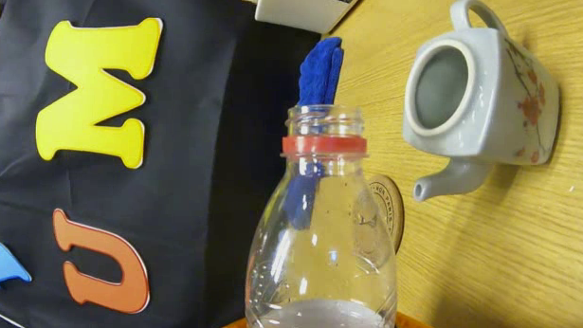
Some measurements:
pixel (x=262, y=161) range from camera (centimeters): 60.5
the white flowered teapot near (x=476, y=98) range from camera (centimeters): 8.2
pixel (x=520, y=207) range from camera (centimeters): 12.1
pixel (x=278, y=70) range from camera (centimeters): 57.5
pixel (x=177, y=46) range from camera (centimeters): 52.6
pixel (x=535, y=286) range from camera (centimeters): 9.6
